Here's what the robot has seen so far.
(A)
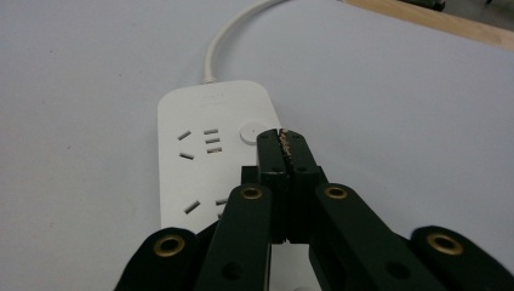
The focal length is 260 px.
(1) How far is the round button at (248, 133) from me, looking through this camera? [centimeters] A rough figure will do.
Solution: 14 cm
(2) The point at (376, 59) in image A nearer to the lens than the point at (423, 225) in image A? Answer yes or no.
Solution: no
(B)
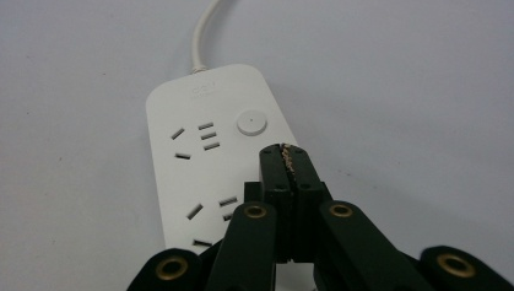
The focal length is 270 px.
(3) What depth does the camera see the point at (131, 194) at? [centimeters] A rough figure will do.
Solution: 15 cm
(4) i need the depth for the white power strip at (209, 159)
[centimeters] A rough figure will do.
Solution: 12 cm
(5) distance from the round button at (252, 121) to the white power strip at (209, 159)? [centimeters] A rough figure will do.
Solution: 3 cm
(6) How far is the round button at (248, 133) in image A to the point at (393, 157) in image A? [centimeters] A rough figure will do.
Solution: 10 cm
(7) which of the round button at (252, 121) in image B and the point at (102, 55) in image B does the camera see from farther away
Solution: the point at (102, 55) in image B
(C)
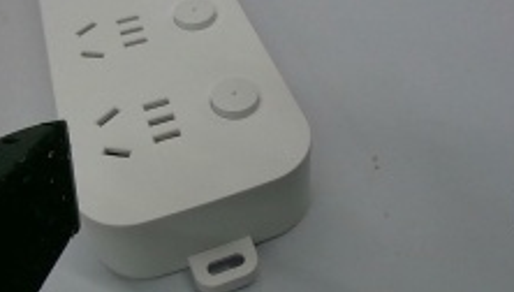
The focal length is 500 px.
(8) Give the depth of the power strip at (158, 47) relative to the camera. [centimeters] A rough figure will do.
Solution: 17 cm
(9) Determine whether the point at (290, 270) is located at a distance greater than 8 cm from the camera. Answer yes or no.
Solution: yes
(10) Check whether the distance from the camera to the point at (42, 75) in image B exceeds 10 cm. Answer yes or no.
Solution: yes
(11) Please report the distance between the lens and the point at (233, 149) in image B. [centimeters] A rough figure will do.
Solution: 12 cm
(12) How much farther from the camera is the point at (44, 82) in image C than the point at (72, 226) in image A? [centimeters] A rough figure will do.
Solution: 7 cm
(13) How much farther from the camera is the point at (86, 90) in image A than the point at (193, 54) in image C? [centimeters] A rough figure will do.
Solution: 4 cm
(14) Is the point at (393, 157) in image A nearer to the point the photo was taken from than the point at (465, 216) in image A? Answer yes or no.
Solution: no
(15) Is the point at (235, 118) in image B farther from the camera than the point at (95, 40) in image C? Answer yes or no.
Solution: no
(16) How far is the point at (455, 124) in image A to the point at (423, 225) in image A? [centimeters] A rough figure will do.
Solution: 9 cm
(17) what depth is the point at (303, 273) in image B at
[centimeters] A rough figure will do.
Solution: 8 cm
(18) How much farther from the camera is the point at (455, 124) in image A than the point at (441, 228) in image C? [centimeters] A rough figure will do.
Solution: 3 cm
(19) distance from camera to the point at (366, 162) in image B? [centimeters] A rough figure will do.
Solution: 15 cm
